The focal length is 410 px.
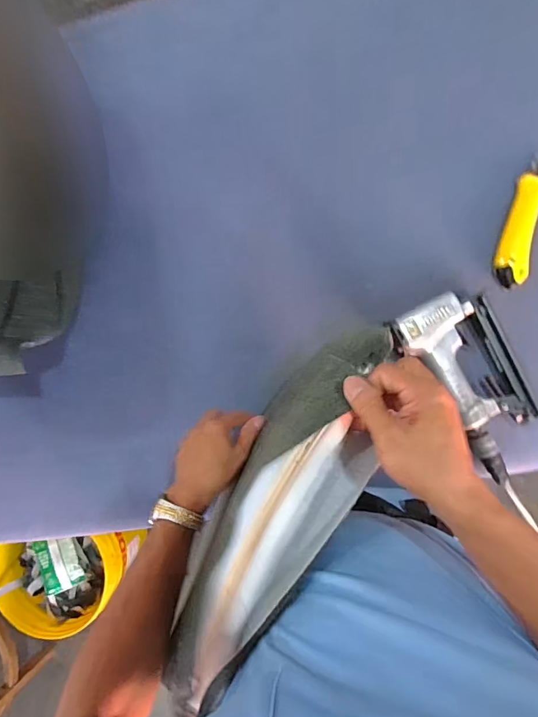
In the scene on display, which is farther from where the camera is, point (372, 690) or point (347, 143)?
point (347, 143)

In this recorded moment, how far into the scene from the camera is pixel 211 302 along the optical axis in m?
0.618

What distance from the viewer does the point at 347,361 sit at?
1.277 feet

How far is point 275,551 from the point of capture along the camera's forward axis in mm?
373

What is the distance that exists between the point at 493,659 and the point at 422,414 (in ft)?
0.527

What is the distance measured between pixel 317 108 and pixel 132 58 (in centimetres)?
27.9

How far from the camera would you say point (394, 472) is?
12.66 inches

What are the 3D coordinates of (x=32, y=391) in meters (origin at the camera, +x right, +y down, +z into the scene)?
(-0.372, 0.054, 0.619)

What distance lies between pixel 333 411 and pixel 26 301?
1.301 ft

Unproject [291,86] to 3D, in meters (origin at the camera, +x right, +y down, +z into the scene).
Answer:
(0.027, -0.392, 0.679)

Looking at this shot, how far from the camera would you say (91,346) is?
609 millimetres

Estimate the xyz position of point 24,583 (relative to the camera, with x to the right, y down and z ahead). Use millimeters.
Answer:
(-652, 600, 978)

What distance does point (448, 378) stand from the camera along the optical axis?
555 mm

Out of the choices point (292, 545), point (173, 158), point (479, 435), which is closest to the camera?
point (292, 545)

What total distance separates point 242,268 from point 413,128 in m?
0.295

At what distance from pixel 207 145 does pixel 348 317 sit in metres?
0.326

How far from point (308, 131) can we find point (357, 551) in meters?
0.575

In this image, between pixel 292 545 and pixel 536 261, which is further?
pixel 536 261

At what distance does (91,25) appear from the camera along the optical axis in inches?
26.57

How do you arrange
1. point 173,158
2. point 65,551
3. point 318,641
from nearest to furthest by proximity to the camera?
1. point 318,641
2. point 173,158
3. point 65,551

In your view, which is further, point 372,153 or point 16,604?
point 16,604

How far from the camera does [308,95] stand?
0.672 meters

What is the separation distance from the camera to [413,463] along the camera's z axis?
0.313 meters
